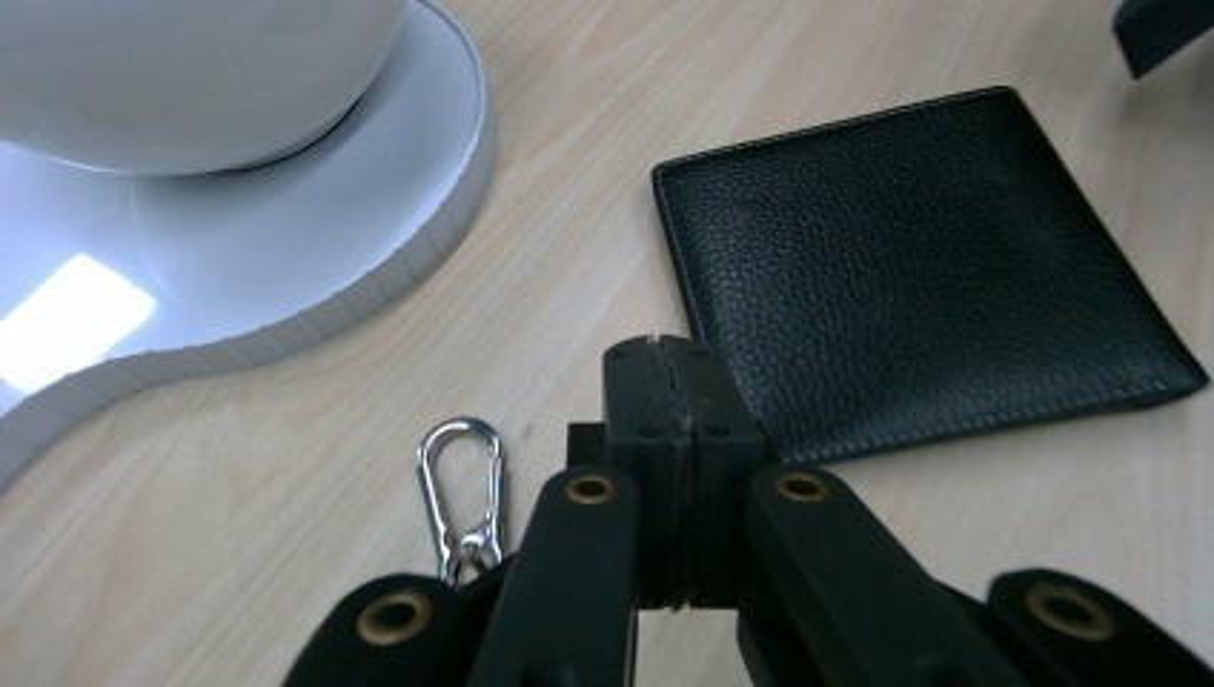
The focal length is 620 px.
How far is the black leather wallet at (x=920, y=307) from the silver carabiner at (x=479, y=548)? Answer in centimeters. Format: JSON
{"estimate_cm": 12.3}
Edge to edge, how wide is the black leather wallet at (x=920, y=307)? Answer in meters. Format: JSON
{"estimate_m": 0.111}
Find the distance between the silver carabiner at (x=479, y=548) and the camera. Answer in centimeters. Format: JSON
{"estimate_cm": 14.6}
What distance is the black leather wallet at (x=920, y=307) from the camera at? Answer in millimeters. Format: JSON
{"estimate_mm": 156}
